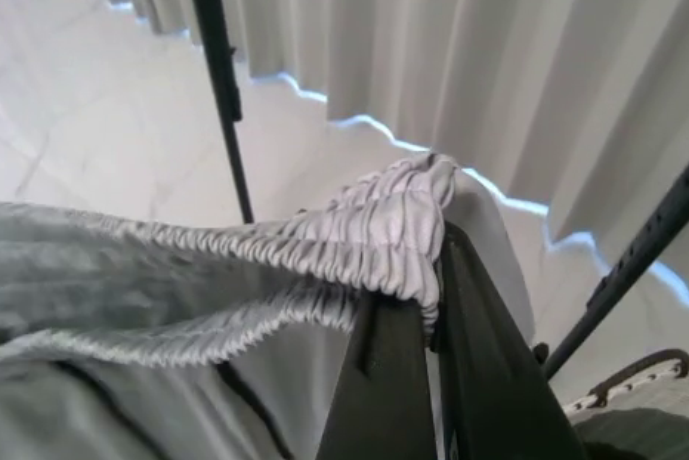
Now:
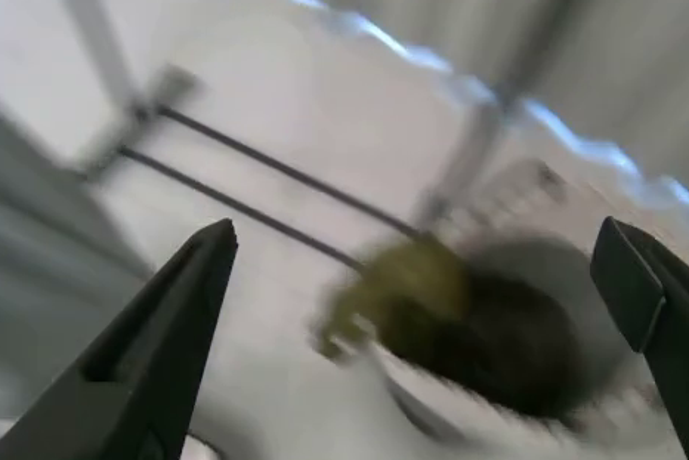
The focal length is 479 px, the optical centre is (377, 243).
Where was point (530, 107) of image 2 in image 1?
[654, 272]
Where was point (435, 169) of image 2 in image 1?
[551, 331]
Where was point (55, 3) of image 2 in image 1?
[222, 157]
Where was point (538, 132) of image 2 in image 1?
[665, 299]
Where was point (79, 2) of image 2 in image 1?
[241, 157]
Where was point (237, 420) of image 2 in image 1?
out of view
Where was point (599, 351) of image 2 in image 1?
out of view
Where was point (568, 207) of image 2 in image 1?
out of view
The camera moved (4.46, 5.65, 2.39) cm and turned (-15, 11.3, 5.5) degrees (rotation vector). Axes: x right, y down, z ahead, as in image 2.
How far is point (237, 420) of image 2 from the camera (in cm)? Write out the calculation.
Same point in image 1: out of view, so can't triangulate
Depth: about 89.9 cm
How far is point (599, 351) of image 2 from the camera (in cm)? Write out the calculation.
Same point in image 1: out of view, so can't triangulate
Depth: about 83.6 cm
